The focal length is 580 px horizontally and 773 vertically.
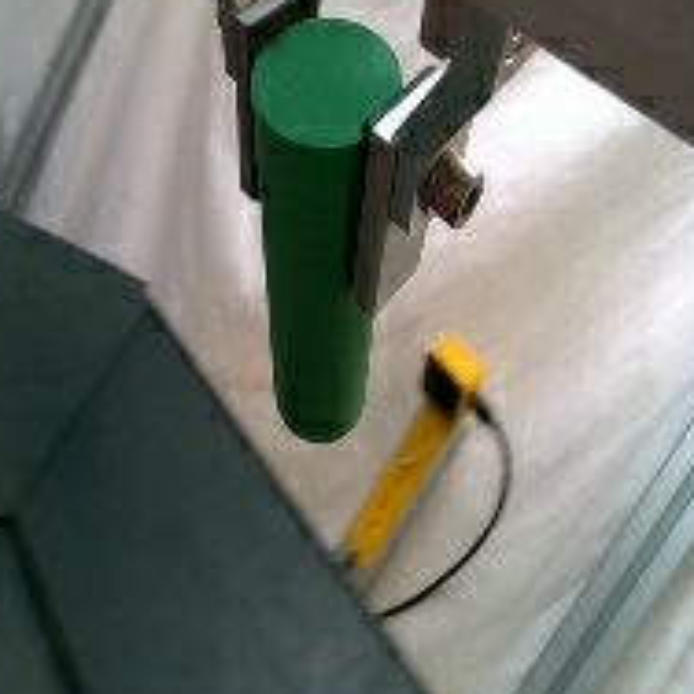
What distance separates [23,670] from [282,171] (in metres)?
0.410

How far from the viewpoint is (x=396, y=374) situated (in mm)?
589

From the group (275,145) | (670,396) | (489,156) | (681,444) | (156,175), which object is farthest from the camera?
(156,175)

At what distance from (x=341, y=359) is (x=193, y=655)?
343 mm

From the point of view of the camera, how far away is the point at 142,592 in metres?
0.458

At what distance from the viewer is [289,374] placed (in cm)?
17.2

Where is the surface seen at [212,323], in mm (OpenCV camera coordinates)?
(-163, -22, 687)

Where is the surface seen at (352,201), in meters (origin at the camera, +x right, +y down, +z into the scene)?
(0.001, -0.024, 0.126)

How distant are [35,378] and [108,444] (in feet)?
0.268

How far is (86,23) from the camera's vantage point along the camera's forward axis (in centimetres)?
89.1

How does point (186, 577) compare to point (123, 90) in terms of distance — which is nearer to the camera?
point (186, 577)

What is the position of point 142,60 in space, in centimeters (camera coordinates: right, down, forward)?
(-31.1, -32.7, 84.6)

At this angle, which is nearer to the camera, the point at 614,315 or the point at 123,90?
the point at 614,315

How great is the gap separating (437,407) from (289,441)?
178mm

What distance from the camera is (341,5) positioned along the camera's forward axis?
713 millimetres

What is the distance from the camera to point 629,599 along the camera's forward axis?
44.4 centimetres

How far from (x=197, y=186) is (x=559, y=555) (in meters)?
0.529

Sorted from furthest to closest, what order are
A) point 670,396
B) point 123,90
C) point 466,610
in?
point 123,90, point 466,610, point 670,396

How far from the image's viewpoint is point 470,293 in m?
0.570

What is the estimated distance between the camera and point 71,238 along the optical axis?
85.3 cm

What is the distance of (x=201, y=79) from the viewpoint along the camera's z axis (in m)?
0.775

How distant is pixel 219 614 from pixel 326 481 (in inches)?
7.13
